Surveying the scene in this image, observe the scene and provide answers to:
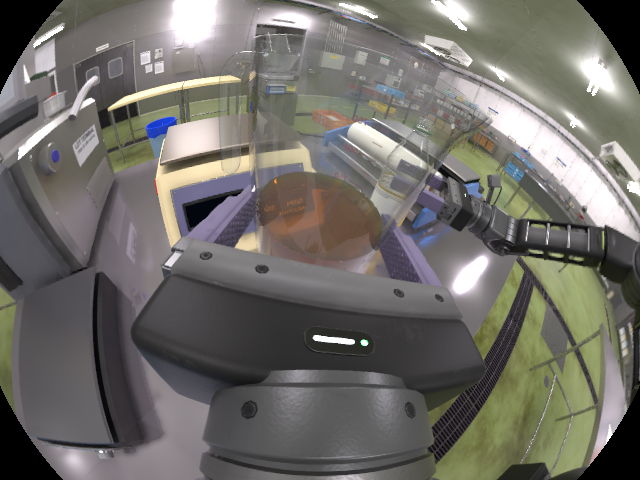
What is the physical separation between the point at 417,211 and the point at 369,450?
0.553 metres

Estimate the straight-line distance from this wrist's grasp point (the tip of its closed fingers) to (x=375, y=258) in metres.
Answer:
0.276

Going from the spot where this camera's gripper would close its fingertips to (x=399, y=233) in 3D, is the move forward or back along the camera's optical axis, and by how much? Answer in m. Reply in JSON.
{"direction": "back", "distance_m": 0.033}

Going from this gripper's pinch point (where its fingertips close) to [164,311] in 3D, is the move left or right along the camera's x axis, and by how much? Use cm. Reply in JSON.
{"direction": "left", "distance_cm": 4.0}

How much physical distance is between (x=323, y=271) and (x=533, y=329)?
8.561 ft

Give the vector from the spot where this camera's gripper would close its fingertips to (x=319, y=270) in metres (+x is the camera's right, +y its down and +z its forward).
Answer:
(0.000, 0.036, -0.109)

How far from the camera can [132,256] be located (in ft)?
1.028

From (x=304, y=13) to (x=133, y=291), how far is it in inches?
263.01

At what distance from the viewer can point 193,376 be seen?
38mm

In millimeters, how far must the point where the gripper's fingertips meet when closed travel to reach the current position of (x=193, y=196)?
232

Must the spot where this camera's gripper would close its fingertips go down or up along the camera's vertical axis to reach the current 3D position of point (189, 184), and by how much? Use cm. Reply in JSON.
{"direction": "up", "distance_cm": 6.3}

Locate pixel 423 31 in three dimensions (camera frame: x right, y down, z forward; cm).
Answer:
(291.9, -588.0, 335.6)

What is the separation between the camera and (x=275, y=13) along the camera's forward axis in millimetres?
2976

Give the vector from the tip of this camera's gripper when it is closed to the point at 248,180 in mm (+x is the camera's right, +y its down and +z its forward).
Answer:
(-120, -74, 149)

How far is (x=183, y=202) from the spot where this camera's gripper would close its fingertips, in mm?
240

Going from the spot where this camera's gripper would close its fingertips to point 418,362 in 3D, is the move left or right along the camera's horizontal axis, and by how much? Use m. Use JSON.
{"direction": "right", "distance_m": 0.027}

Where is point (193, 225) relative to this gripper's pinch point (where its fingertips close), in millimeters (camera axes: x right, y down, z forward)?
(-203, 2, 113)

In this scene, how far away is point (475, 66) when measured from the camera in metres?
4.216

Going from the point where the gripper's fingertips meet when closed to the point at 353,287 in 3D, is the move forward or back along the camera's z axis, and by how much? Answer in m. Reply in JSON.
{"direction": "back", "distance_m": 0.112}

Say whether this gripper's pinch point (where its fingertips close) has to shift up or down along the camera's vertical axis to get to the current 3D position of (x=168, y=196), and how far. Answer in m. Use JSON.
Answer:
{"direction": "up", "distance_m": 0.044}
